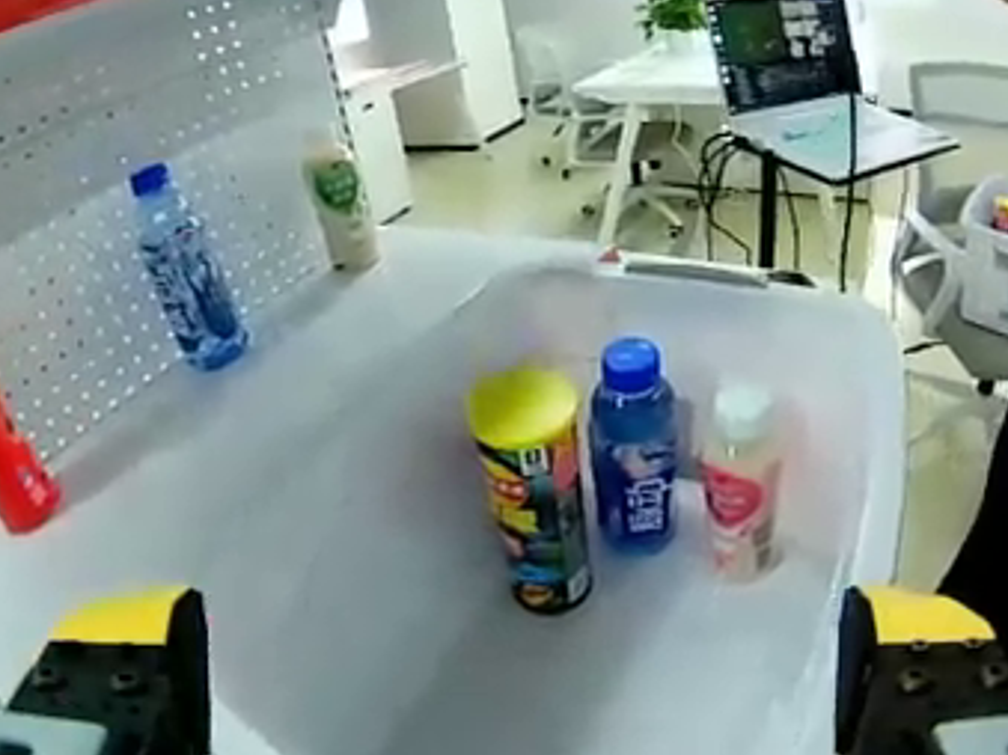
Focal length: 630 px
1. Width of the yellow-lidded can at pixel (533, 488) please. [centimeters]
6.2 centimetres
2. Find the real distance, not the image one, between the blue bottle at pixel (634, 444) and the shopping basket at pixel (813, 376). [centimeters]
13.7 centimetres
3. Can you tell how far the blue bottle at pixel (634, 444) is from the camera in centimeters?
42.6 centimetres
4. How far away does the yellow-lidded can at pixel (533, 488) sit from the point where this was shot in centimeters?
38.4 centimetres
